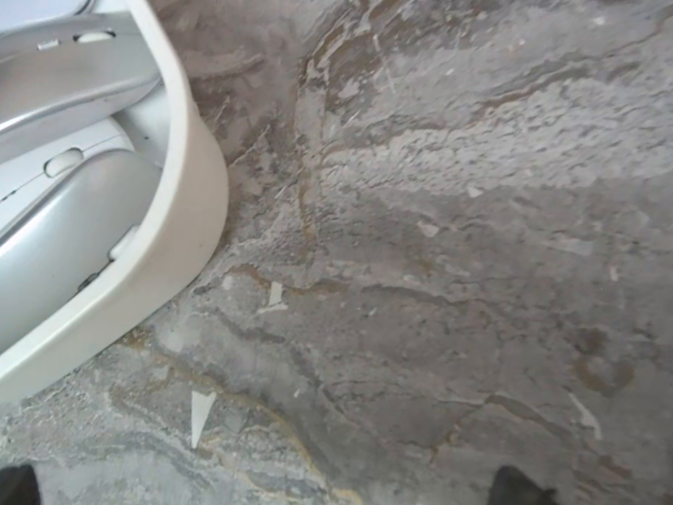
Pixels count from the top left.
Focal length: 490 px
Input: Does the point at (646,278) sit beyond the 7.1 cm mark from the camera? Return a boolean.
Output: True
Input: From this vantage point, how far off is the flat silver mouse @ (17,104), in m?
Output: About 0.147 m
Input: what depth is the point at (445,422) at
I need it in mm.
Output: About 167 mm
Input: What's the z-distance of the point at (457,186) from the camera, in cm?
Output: About 17.8 cm
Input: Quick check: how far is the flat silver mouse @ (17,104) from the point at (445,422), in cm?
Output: About 17.3 cm
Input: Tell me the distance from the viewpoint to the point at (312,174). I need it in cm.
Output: About 18.8 cm
